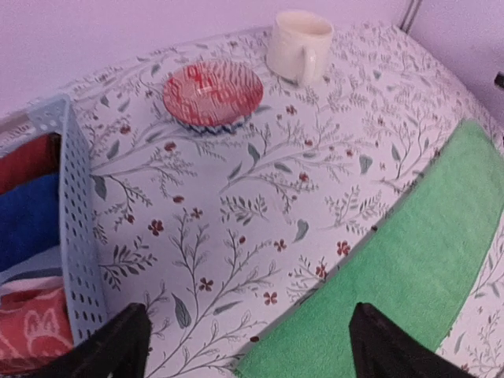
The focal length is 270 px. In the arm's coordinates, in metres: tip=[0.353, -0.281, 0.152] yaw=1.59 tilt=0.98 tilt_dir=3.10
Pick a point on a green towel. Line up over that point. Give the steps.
Green towel: pixel (417, 269)
Going straight down, the gripper lands at: (235, 324)
Gap right in the picture ≈ 0.205 m
Gap up in the picture ≈ 0.043 m
Picture right, in the arm's axes = (cos(yaw), sin(yaw)) = (cos(1.59), sin(1.59)) = (-0.019, 1.000)
Picture up, in the arm's axes = (-sin(yaw), cos(yaw)) = (-1.000, -0.019)
Move = gap right * picture right + gap up * picture up = 0.205 * (-0.019, 1.000) + 0.043 * (-1.000, -0.019) = (-0.047, 0.204) m
Goal = tip + move = (0.353, -0.281) + (-0.047, 0.204) = (0.306, -0.077) m
Distance to move = sqrt((-0.047)^2 + 0.204^2) = 0.209 m
Lined up before moving (within 0.02 m)? 0.209 >= 0.02, so no
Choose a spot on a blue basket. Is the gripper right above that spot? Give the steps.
Blue basket: pixel (53, 116)
Going straight down, the gripper lands at: (235, 324)
Gap right in the picture ≈ -0.223 m
Gap up in the picture ≈ 0.192 m
Picture right, in the arm's axes = (cos(yaw), sin(yaw)) = (cos(1.59), sin(1.59)) = (-0.019, 1.000)
Picture up, in the arm's axes = (-sin(yaw), cos(yaw)) = (-1.000, -0.019)
Move = gap right * picture right + gap up * picture up = -0.223 * (-0.019, 1.000) + 0.192 * (-1.000, -0.019) = (-0.188, -0.227) m
Goal = tip + move = (0.353, -0.281) + (-0.188, -0.227) = (0.165, -0.508) m
Distance to move = sqrt((-0.188)^2 + (-0.227)^2) = 0.295 m
Lined up (within 0.02 m)? 0.295 >= 0.02, so no
